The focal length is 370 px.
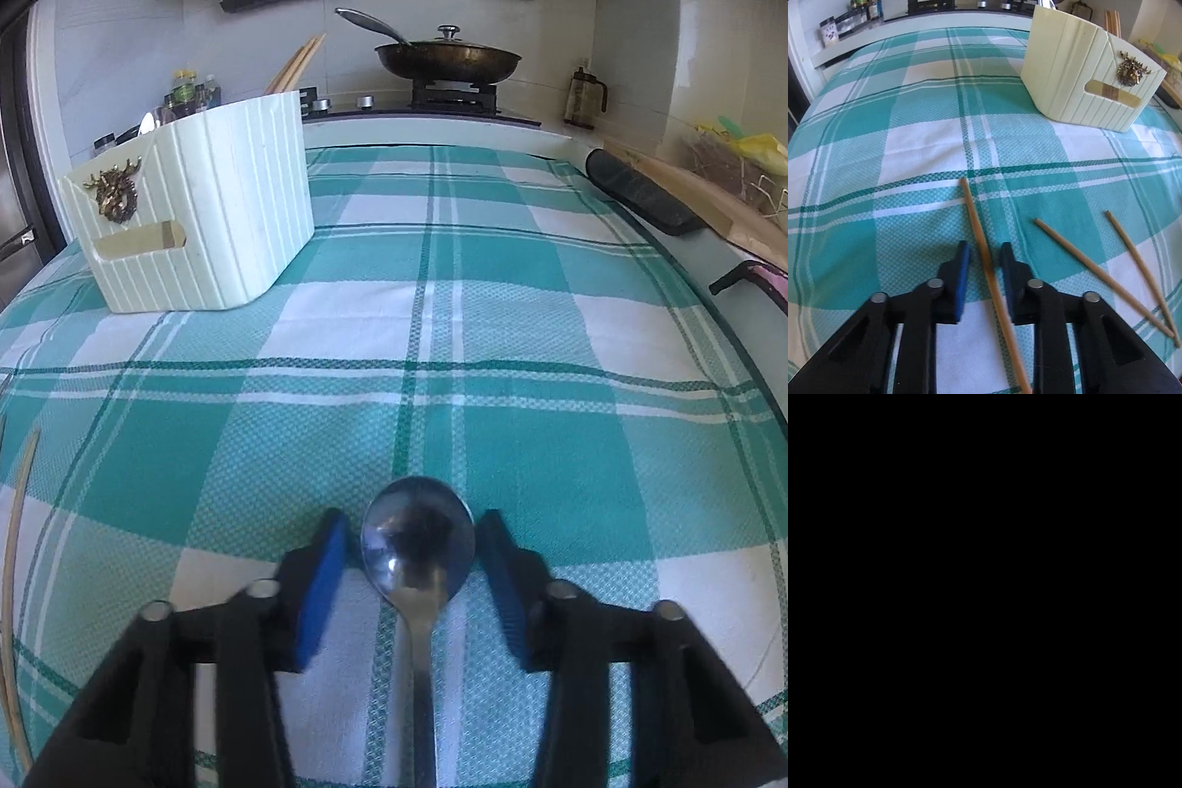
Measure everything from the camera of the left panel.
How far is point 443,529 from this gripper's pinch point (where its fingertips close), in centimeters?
2.4

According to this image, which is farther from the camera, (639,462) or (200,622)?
(639,462)

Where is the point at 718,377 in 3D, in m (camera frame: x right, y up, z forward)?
(0.193, 0.014, 0.160)

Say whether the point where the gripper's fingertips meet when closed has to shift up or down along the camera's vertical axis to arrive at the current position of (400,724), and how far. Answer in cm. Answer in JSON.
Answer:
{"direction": "down", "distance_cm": 5.1}

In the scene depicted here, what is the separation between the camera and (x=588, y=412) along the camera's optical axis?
0.15 metres

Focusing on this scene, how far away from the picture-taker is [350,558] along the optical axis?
115 millimetres

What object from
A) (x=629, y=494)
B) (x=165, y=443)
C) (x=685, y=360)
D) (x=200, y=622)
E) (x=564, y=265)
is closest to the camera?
(x=200, y=622)

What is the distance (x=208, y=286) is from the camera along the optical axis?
0.659 ft

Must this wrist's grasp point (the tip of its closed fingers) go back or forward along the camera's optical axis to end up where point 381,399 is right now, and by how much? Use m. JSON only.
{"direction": "forward", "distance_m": 0.034}

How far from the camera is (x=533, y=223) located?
29.5cm

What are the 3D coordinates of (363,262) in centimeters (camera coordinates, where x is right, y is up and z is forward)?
(-2.2, 9.0, 24.3)

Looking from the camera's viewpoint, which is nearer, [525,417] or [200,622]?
[200,622]

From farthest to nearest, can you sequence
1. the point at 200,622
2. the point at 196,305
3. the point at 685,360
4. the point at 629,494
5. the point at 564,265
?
the point at 564,265
the point at 196,305
the point at 685,360
the point at 629,494
the point at 200,622

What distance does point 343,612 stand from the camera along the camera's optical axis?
10.3cm

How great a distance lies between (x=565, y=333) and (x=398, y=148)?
48.0cm

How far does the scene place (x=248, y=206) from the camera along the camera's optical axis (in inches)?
7.13

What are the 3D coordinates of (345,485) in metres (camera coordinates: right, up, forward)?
(-0.018, -0.034, 0.134)

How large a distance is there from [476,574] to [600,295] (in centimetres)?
19.7

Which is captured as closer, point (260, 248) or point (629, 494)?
point (629, 494)

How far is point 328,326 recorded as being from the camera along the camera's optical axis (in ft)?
0.65

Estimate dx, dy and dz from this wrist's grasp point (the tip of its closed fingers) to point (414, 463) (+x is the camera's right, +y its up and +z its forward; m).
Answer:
(0.001, 0.019, 0.013)

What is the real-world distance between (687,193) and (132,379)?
447 mm

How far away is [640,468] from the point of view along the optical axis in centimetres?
13.0

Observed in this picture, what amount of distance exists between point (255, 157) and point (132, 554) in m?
0.21

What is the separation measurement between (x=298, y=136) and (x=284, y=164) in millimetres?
30

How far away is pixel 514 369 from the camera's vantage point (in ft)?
0.56

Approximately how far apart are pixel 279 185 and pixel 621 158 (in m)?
0.40
